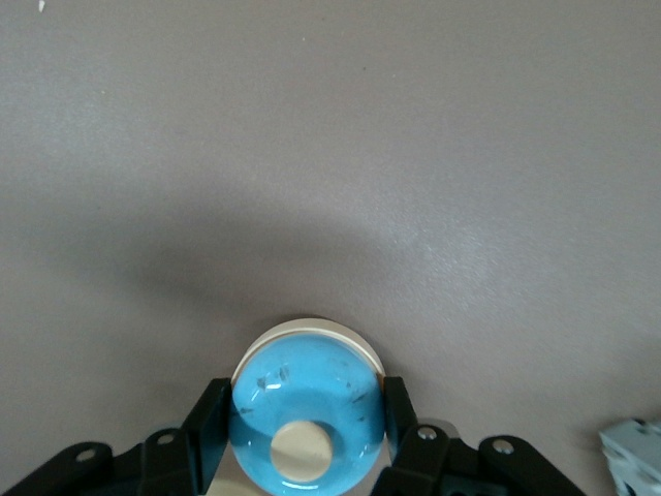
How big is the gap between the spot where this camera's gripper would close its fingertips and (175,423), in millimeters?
56

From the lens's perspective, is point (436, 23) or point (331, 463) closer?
point (331, 463)

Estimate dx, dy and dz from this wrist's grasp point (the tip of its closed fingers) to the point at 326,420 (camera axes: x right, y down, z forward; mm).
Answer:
(9, -6, -39)

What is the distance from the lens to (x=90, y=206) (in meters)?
0.166

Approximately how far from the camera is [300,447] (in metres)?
0.121

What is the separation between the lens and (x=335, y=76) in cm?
16.5

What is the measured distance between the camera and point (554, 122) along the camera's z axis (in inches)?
6.44

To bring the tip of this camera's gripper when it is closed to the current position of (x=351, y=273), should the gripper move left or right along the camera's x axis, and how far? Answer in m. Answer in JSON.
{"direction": "right", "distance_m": 0.018}

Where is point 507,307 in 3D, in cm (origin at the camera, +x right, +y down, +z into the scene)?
(7.2, 2.4, 16.4)

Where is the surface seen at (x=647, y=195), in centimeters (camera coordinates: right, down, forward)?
(12.9, -2.2, 16.3)

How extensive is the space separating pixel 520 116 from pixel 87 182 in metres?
0.182

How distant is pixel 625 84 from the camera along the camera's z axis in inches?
6.42

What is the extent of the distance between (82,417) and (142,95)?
0.450ft

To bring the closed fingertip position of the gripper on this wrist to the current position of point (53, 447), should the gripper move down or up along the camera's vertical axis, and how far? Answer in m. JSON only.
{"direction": "down", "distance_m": 0.023}

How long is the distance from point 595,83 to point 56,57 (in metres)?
0.225

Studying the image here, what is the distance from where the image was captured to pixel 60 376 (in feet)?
0.544

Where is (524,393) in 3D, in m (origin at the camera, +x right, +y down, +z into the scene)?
(0.079, 0.059, 0.163)

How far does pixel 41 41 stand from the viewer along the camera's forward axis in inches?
6.54

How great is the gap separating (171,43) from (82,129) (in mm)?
52

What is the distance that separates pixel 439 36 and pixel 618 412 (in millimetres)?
172

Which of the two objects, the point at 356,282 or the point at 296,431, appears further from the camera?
the point at 356,282

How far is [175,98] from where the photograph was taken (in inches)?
6.51

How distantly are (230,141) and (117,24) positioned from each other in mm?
69

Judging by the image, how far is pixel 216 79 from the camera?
0.165 metres
